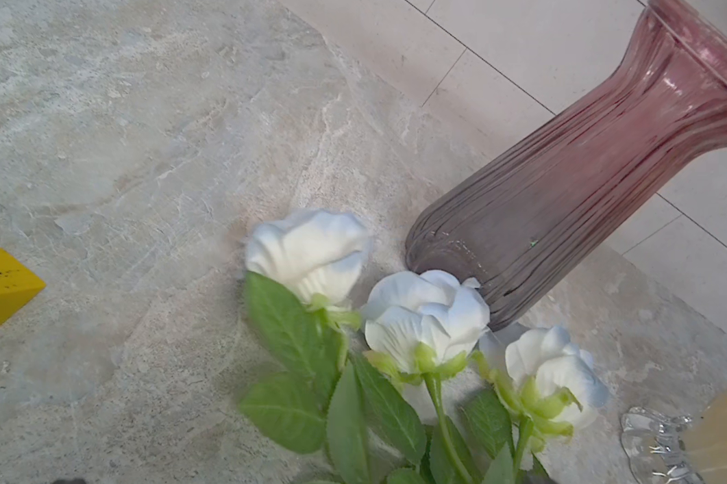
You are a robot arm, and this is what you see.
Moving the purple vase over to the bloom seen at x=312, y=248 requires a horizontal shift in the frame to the left.
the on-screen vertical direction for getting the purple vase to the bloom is down
